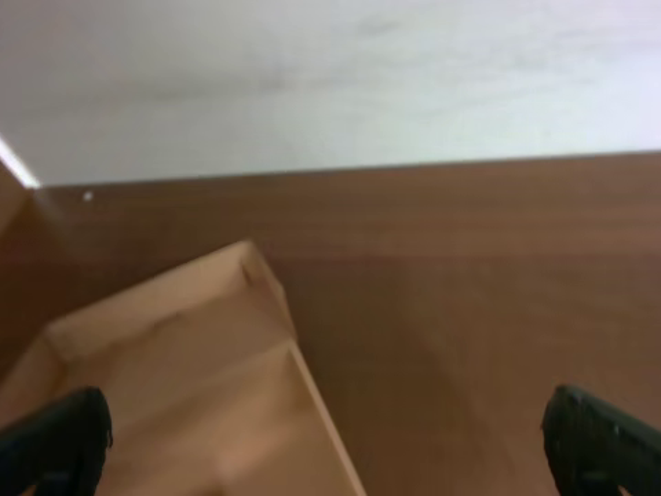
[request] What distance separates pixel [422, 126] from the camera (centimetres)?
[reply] approximately 52.2 centimeters
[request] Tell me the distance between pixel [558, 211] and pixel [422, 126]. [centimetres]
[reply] approximately 17.7 centimeters
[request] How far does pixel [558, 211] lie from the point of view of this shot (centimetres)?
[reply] approximately 47.1 centimeters
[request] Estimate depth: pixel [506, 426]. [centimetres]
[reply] approximately 33.8 centimeters
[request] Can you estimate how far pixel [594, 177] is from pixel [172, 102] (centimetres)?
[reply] approximately 49.7 centimeters
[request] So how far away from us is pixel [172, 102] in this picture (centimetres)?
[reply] approximately 54.1 centimeters
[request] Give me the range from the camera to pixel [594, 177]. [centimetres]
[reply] approximately 49.5 centimeters
